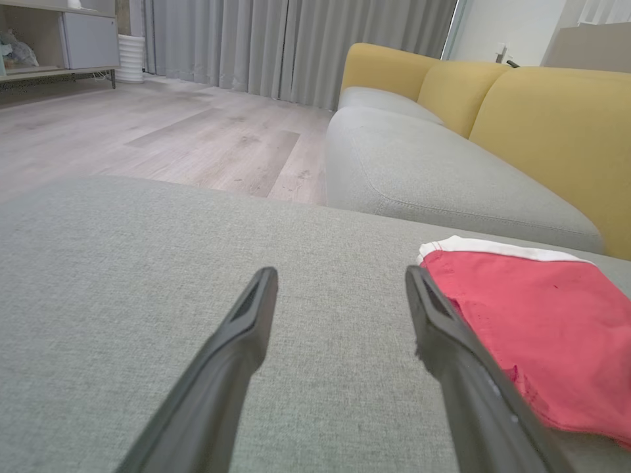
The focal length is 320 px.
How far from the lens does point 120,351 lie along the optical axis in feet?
0.591

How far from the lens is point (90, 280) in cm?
22.7

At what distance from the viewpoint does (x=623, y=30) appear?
1.085 meters

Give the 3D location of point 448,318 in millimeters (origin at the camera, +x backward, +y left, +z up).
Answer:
(-79, -34, -21)

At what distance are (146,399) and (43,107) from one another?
2318 millimetres

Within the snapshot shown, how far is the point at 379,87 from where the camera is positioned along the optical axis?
2.648 meters

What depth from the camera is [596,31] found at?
122.2cm

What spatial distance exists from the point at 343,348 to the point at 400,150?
0.691 metres

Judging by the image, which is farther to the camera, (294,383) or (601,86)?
(601,86)

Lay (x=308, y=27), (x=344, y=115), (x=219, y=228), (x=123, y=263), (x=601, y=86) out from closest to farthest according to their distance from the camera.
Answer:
(x=123, y=263), (x=219, y=228), (x=601, y=86), (x=344, y=115), (x=308, y=27)

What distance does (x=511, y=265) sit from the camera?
0.245 meters

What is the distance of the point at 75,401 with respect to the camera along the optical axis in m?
0.154

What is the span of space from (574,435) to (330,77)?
369.3 cm

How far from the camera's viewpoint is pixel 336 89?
3451 millimetres

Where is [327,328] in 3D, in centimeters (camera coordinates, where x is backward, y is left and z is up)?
(-21.1, -0.8, -6.1)

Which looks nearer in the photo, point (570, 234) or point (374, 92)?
point (570, 234)

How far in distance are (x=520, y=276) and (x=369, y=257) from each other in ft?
0.412

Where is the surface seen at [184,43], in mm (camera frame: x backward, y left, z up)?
(-3323, 1302, 1931)

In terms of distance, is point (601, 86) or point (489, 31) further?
point (489, 31)

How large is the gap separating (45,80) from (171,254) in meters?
3.063

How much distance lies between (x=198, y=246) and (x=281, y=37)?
3.589 meters

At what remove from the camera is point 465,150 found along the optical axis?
0.962 metres

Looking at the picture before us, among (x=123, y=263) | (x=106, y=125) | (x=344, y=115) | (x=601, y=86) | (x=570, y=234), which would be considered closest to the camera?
(x=123, y=263)
